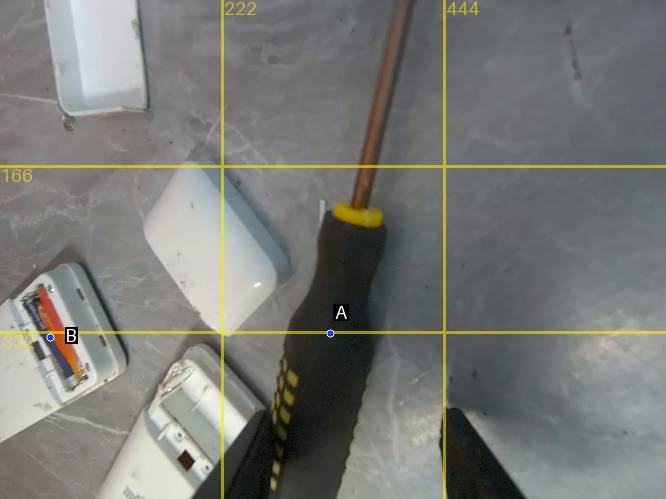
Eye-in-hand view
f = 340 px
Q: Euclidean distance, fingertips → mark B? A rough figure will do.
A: About 6 inches.
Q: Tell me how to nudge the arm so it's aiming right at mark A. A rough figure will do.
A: Move 0 inches to the left and 1 inch up.
